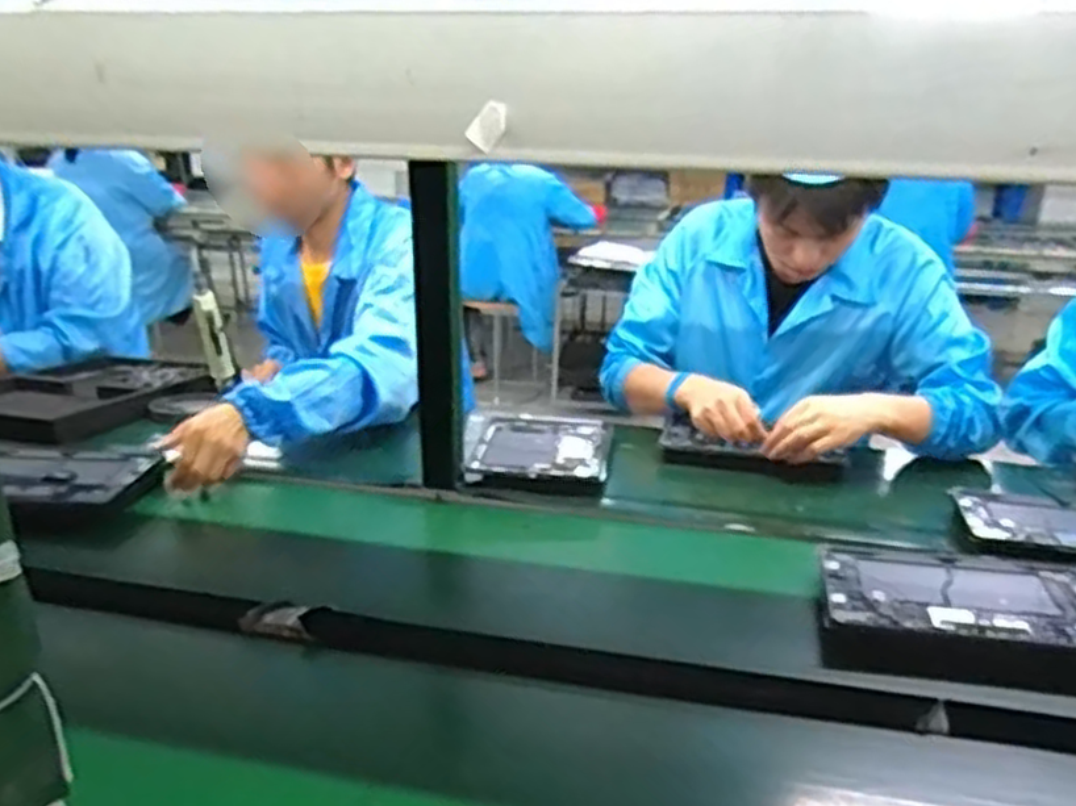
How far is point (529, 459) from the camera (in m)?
1.213
